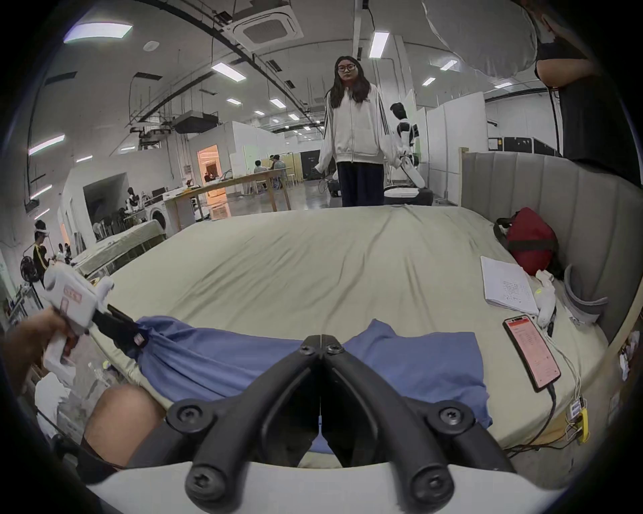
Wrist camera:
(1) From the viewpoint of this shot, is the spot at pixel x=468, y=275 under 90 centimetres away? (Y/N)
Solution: Y
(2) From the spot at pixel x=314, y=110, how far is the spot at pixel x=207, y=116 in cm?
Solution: 442.2 centimetres
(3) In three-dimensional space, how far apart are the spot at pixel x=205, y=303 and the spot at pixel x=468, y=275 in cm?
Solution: 64.6 centimetres
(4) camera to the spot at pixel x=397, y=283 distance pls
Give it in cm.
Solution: 39.9 centimetres
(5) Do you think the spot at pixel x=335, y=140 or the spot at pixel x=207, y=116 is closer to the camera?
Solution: the spot at pixel x=335, y=140
